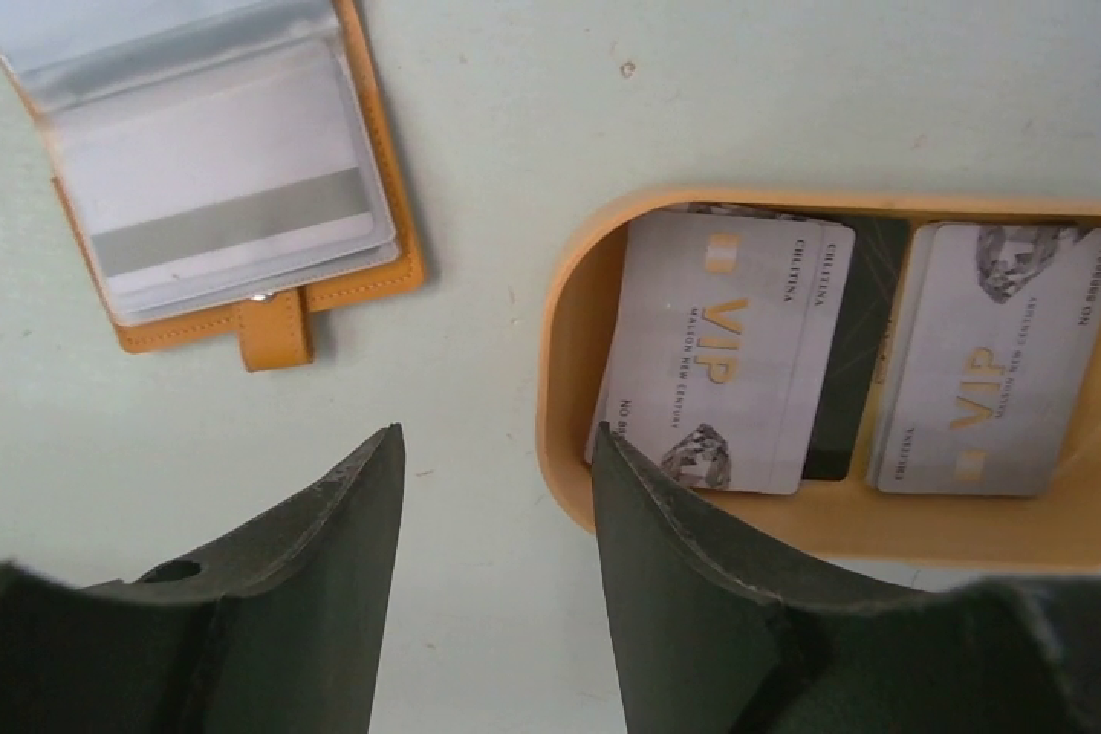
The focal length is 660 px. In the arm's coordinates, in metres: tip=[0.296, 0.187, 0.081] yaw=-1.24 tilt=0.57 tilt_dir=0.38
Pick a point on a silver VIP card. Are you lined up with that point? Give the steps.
Silver VIP card: at (1017, 286)
Spot straight below the gripper: (504, 352)
Gap right in the picture ≈ 0.151 m
Gap up in the picture ≈ 0.026 m
Picture right, in the arm's axes = (cos(yaw), sin(yaw)) = (cos(-1.24), sin(-1.24)) = (0.325, -0.946)
Picture up, in the arm's axes = (-sin(yaw), cos(yaw)) = (0.946, 0.325)
Move = gap right * picture right + gap up * picture up = 0.151 * (0.325, -0.946) + 0.026 * (0.946, 0.325) = (0.074, -0.134) m
Target = tip + move = (0.296, 0.187) + (0.074, -0.134) = (0.370, 0.053) m
Distance to move = sqrt(0.074^2 + (-0.134)^2) = 0.153 m
Lined up (within 0.02 m)? 0.153 >= 0.02, so no
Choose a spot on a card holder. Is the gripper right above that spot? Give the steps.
Card holder: at (265, 320)
Spot straight below the gripper: (504, 352)
Gap right in the picture ≈ -0.074 m
Gap up in the picture ≈ 0.013 m
Picture right, in the arm's axes = (cos(yaw), sin(yaw)) = (cos(-1.24), sin(-1.24)) = (0.325, -0.946)
Picture up, in the arm's axes = (-sin(yaw), cos(yaw)) = (0.946, 0.325)
Move = gap right * picture right + gap up * picture up = -0.074 * (0.325, -0.946) + 0.013 * (0.946, 0.325) = (-0.012, 0.074) m
Target = tip + move = (0.296, 0.187) + (-0.012, 0.074) = (0.284, 0.261) m
Distance to move = sqrt((-0.012)^2 + 0.074^2) = 0.075 m
Lined up (within 0.02 m)? 0.075 >= 0.02, so no
